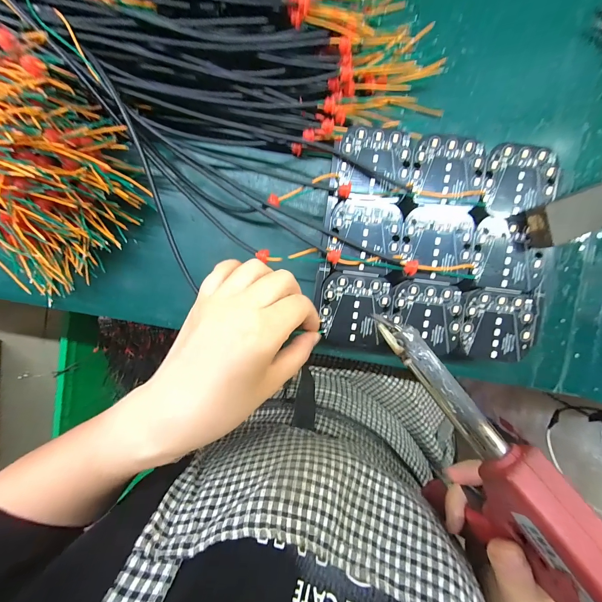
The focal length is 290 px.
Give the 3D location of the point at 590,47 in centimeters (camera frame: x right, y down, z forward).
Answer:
(24.0, -21.0, 23.5)

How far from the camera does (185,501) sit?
180 mm

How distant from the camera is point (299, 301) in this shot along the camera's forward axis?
0.18m

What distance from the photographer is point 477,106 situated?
24.4cm

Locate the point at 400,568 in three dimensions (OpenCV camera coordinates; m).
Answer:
(0.058, 0.154, 0.169)

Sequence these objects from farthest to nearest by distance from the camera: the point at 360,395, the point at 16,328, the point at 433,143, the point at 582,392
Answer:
the point at 16,328 → the point at 360,395 → the point at 582,392 → the point at 433,143

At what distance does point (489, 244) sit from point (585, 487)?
511 millimetres

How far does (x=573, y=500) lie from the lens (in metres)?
0.14

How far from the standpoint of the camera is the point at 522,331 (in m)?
0.22

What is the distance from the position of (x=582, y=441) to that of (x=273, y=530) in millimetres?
551

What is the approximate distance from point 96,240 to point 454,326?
0.29m

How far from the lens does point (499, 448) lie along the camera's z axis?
0.511 ft

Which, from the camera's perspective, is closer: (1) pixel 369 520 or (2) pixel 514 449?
(2) pixel 514 449

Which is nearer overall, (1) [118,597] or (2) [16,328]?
(1) [118,597]

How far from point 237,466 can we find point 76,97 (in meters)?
0.27

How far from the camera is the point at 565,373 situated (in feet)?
0.84

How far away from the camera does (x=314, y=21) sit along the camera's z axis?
0.704 feet

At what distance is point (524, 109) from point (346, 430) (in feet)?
1.09

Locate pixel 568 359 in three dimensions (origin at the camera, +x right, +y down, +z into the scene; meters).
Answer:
(0.240, 0.052, 0.258)

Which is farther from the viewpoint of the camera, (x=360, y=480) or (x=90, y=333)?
(x=90, y=333)

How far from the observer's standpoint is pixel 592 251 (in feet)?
0.82

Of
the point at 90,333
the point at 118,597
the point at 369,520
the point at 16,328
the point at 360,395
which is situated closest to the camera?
the point at 118,597

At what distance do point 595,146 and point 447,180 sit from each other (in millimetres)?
152
